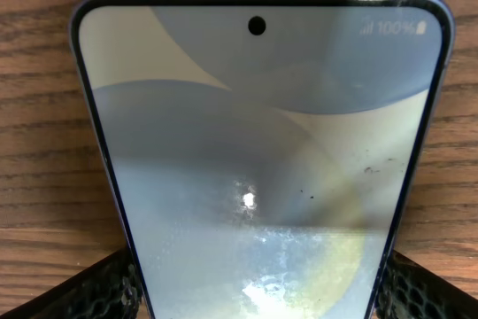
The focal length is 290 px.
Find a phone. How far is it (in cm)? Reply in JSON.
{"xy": [261, 98], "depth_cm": 6.0}
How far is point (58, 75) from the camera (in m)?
0.068
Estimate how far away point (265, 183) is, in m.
0.069
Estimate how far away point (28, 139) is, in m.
0.076
